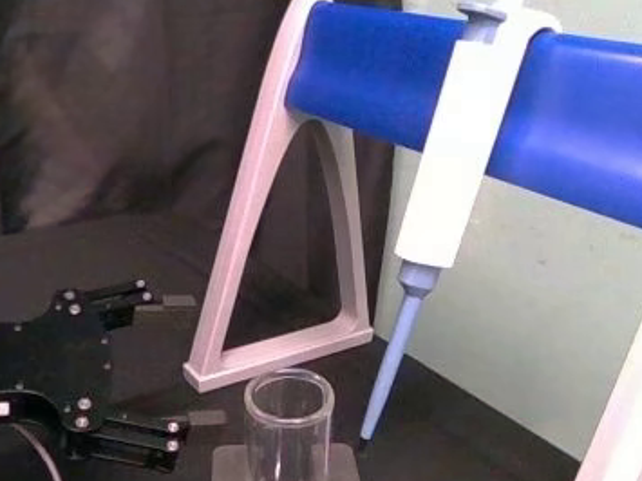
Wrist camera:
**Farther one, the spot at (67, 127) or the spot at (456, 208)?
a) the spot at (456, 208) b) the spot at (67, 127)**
b

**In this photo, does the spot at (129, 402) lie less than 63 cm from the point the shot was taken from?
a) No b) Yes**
b

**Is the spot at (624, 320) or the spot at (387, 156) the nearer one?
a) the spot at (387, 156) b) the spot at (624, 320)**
b

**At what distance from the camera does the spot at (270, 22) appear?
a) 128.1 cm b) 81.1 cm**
b

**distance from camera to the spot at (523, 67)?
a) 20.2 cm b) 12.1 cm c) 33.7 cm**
c

